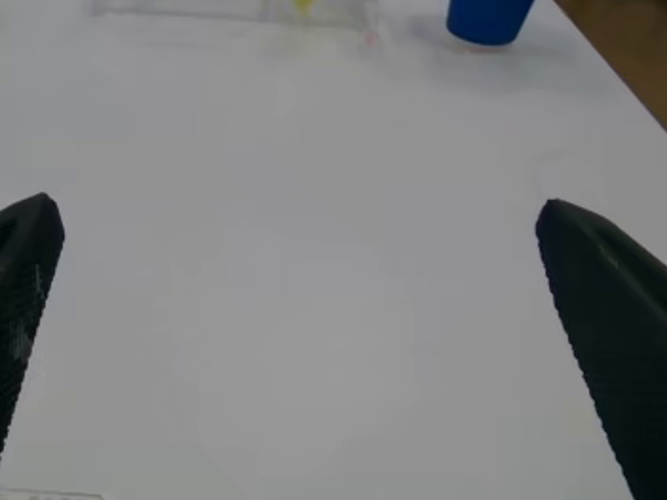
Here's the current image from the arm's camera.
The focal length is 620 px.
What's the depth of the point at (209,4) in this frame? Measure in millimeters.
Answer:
507 mm
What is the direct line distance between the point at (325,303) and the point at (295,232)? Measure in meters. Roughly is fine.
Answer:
0.05 m
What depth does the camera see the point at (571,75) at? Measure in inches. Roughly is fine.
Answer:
20 in
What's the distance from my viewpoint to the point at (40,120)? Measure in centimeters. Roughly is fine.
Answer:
37 cm
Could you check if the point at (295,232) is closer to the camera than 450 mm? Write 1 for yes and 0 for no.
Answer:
1
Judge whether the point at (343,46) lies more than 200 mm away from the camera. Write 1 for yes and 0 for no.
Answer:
1
